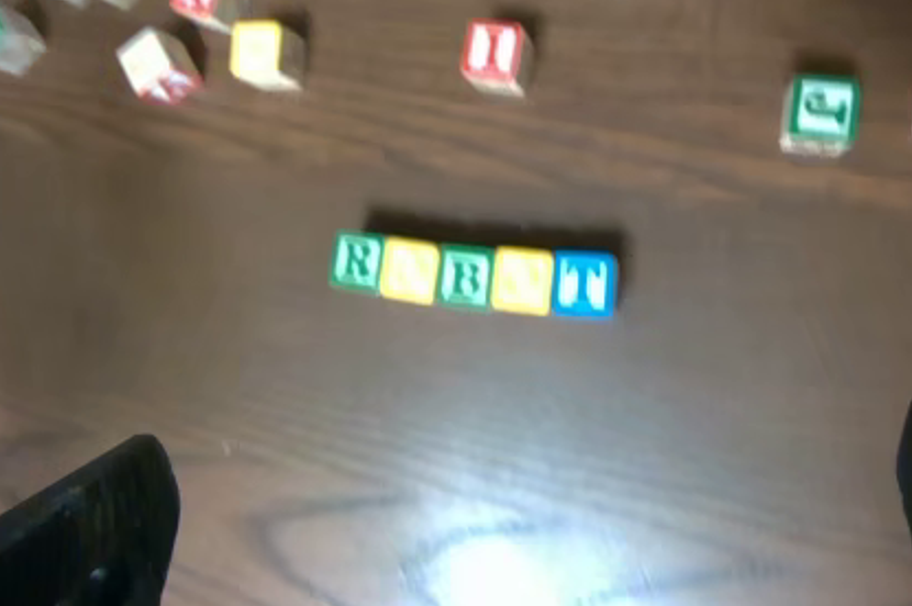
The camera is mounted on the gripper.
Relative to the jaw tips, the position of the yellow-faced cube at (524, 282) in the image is higher.
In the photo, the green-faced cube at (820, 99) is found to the right of the gripper.
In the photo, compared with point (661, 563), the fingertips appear higher.
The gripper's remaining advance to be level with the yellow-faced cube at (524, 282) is 24.5 cm.
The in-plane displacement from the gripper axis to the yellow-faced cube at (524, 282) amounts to 0.3 cm to the right and 11.0 cm down.
